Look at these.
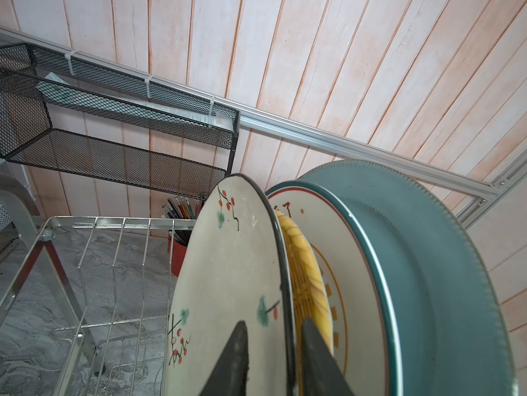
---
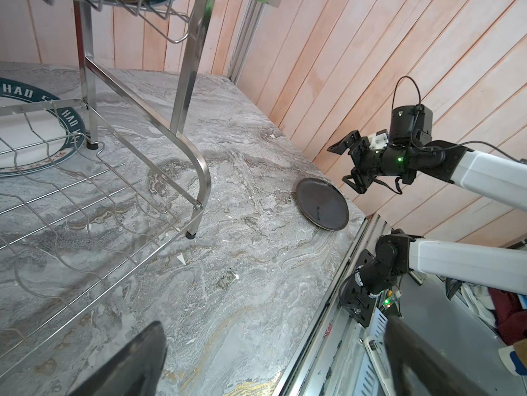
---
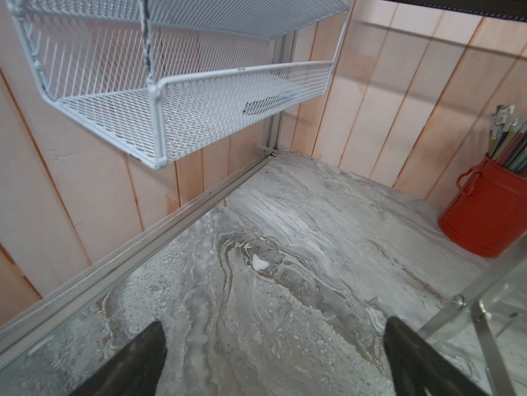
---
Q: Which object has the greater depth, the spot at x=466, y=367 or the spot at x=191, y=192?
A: The spot at x=191, y=192 is more distant.
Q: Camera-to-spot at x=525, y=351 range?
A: 8.2 in from the camera.
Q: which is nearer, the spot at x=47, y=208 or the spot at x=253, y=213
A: The nearer one is the spot at x=47, y=208.
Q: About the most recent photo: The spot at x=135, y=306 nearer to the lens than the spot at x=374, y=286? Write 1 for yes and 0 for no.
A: 1
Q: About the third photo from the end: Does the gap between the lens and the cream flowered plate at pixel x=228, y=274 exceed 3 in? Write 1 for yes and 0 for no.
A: 1
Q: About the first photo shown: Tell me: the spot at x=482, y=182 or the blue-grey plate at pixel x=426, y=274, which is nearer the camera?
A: That's the blue-grey plate at pixel x=426, y=274.
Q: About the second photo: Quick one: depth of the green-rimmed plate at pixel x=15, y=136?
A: It's 14.1 in away.
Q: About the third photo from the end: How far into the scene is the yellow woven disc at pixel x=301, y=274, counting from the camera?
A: Close to 4.6 in.
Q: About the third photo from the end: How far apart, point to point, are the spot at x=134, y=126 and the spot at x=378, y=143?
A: Somewhere around 21.9 in.
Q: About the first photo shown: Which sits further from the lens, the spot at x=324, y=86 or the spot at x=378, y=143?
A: the spot at x=378, y=143
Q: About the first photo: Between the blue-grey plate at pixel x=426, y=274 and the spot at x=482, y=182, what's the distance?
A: That's roughly 28.6 in.
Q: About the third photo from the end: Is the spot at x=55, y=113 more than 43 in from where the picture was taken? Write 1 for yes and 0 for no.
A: 0
